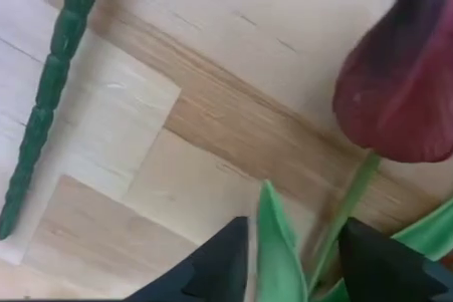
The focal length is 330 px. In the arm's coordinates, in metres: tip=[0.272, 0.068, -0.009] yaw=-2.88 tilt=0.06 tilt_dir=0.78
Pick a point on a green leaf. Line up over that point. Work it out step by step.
Green leaf: at (277, 271)
Spot straight below the gripper: (300, 230)
Offset right in the image ≈ -0.007 m
Offset up in the image ≈ -0.011 m
Image right, in the arm's axes = (cos(yaw), sin(yaw)) = (cos(-2.88), sin(-2.88)) = (-0.966, -0.259)
Image up, in the arm's axes = (-sin(yaw), cos(yaw)) = (0.259, -0.966)
Move = offset right · image right + offset up · image up = -0.007 · (-0.966, -0.259) + (-0.011) · (0.259, -0.966) = (0.004, 0.012) m
New position = tip + move = (0.272, 0.068) + (0.004, 0.012) = (0.276, 0.080) m
Distance to move = √(0.004² + 0.012²) = 0.013 m
Already lined up (within 0.02 m)? 0.013 < 0.02, so yes
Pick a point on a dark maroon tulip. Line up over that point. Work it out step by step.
Dark maroon tulip: at (433, 74)
Spot straight below the gripper: (300, 230)
Offset right in the image ≈ 0.024 m
Offset up in the image ≈ 0.052 m
Image right, in the arm's axes = (cos(yaw), sin(yaw)) = (cos(-2.88), sin(-2.88)) = (-0.966, -0.259)
Image up, in the arm's axes = (-sin(yaw), cos(yaw)) = (0.259, -0.966)
Move = offset right · image right + offset up · image up = 0.024 · (-0.966, -0.259) + 0.052 · (0.259, -0.966) = (-0.010, -0.056) m
New position = tip + move = (0.272, 0.068) + (-0.010, -0.056) = (0.262, 0.012) m
Distance to move = √((-0.010)² + (-0.056)²) = 0.057 m
Already lined up (within 0.02 m)? 0.057 ≥ 0.02, so no
